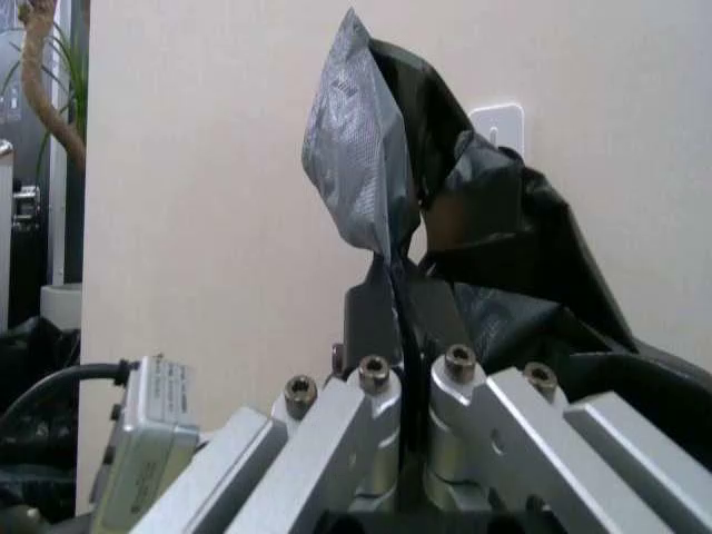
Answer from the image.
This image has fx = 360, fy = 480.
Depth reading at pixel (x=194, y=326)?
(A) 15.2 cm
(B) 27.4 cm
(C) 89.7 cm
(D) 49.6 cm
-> D
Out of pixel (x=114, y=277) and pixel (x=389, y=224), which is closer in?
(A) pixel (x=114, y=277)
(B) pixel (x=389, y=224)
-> B
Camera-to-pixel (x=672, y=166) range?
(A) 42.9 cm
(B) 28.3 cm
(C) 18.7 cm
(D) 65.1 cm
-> B
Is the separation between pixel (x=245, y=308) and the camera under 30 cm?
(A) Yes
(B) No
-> B
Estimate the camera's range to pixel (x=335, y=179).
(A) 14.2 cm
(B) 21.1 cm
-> A
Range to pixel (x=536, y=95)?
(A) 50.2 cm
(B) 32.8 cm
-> B
